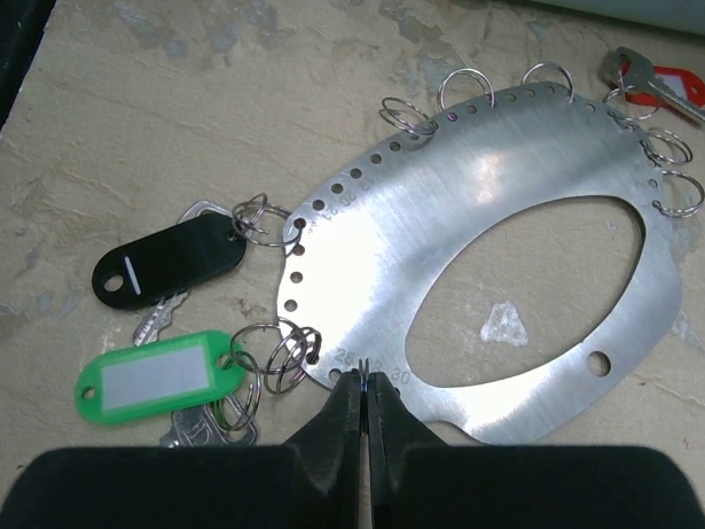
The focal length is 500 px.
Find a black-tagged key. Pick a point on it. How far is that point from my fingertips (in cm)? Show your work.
Where the fingertips would meet: pixel (365, 370), depth ≈ 14.8 cm
Black-tagged key: pixel (169, 262), depth ≈ 15.7 cm
Ahead = object depth - fingertip depth = 15.7 - 14.8 = 0.9 cm
Right of the fingertips ≈ -6.2 cm
Down from the fingertips ≈ -3.2 cm
Total distance = √(ahead² + right² + down²) = √(0.9² + (-6.2)² + (-3.2)²) = 7.0 cm
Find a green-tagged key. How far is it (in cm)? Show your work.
Location: (157, 376)
Edge pixels: (75, 397), (231, 360)
Size in pixels = √((231 - 75)² + (397 - 360)²) = 160 px
Physical size ≈ 4.4 cm
Distance = focal length × physical size / size in pixels = 500 × 4.4 / 160 = 13.8 cm
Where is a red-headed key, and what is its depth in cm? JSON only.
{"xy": [656, 86], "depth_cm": 22.5}
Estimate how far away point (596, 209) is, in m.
0.20
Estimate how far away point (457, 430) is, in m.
0.16
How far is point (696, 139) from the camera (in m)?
0.22
